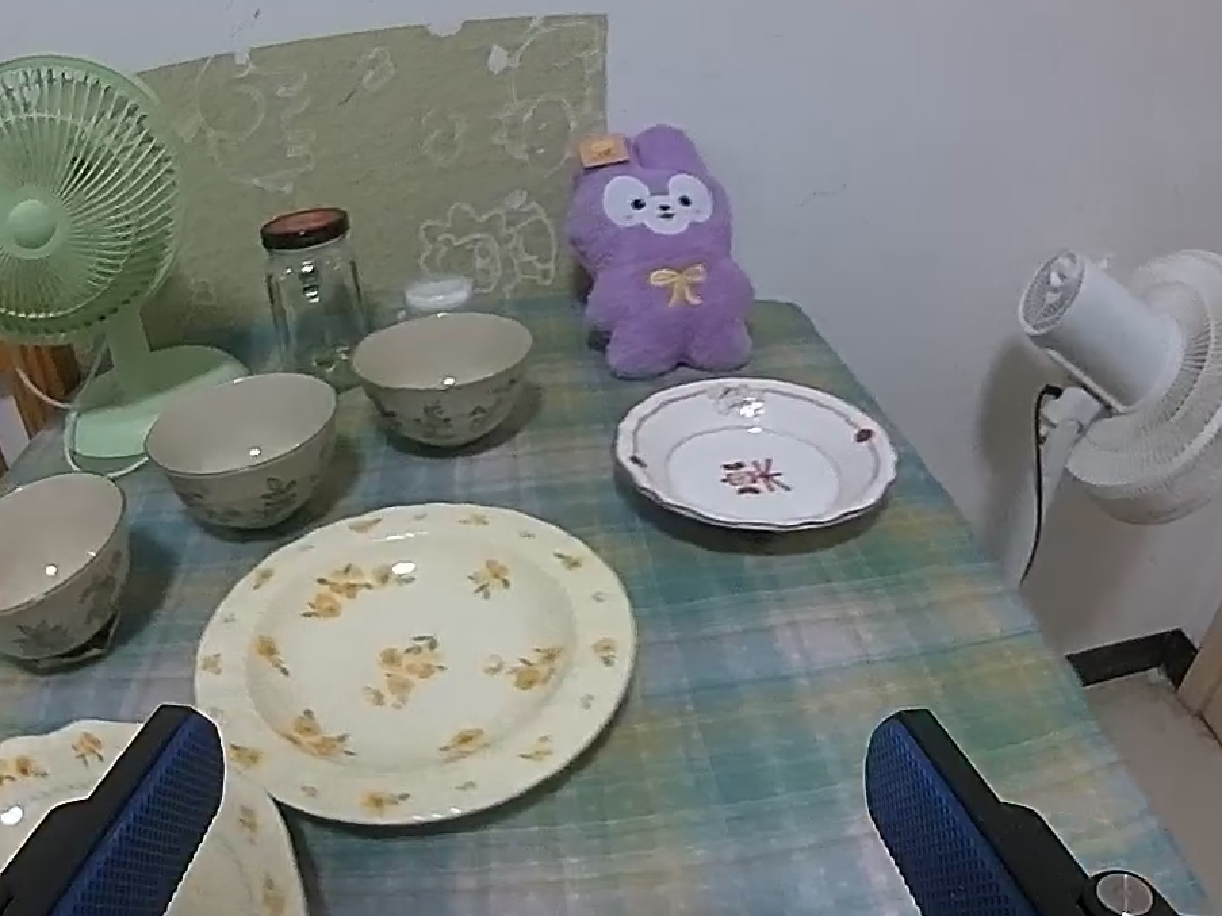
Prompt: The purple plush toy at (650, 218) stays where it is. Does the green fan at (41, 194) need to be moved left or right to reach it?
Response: right

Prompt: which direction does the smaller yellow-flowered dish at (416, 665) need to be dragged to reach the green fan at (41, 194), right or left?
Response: left

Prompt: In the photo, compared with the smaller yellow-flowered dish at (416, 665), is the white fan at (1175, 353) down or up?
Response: up

